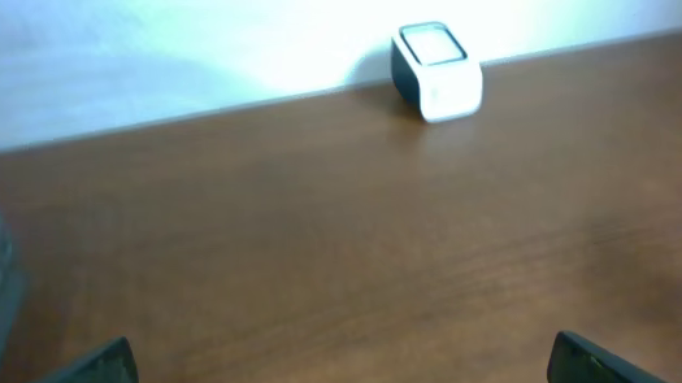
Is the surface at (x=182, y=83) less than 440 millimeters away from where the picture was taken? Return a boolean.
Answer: False
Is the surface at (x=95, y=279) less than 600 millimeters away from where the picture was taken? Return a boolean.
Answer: True
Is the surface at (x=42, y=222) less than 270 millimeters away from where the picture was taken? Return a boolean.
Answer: False
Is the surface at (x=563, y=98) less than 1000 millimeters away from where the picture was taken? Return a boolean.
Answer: True
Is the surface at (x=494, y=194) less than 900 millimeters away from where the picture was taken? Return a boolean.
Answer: True
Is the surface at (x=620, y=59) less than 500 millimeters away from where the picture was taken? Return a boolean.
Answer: False
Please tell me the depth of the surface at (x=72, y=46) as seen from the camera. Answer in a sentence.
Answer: I'd say 528 millimeters.
